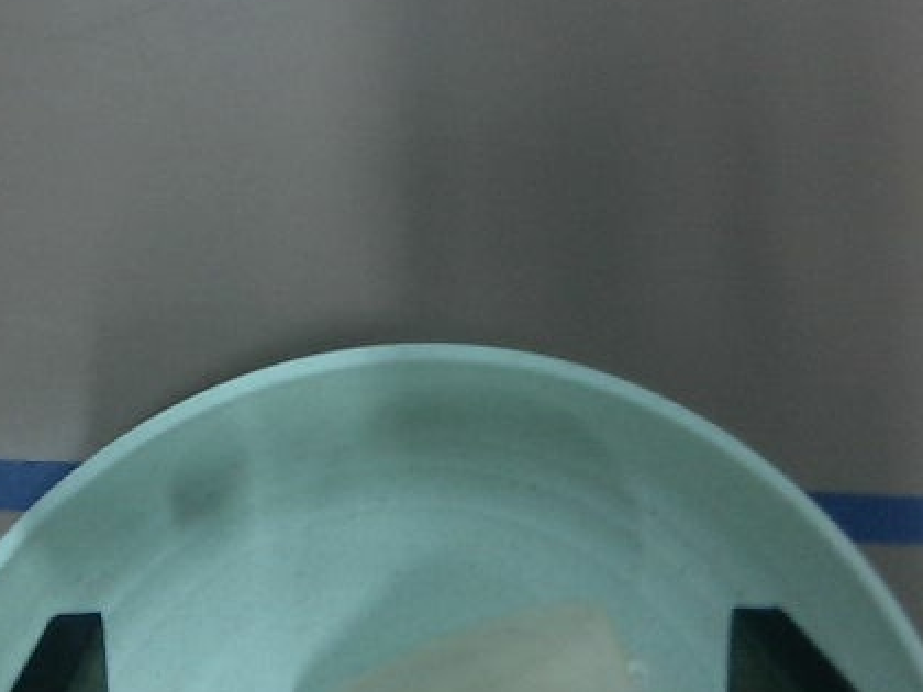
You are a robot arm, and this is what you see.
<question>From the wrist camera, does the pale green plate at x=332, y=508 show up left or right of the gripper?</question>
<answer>left</answer>
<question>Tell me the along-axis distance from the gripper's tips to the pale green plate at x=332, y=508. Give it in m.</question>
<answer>0.034</answer>
